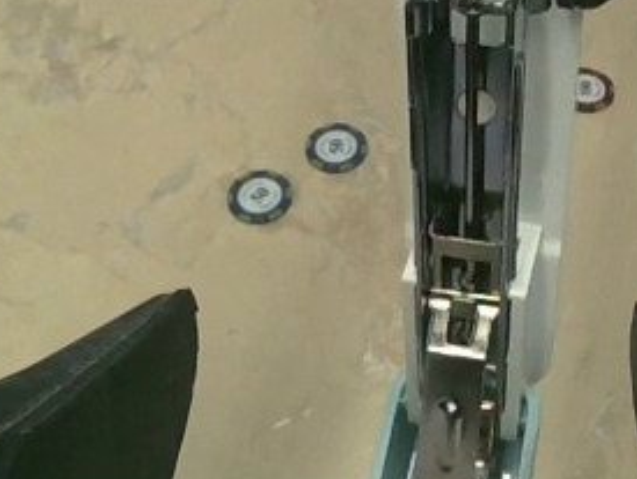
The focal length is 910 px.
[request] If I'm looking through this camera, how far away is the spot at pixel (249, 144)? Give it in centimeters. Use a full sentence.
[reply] The spot at pixel (249, 144) sits 59.6 cm from the camera.
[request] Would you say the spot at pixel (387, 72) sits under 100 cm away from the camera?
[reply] Yep.
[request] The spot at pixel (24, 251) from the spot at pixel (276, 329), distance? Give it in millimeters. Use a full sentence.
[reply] Measured in 3D, the distance from the spot at pixel (24, 251) to the spot at pixel (276, 329) is 162 mm.
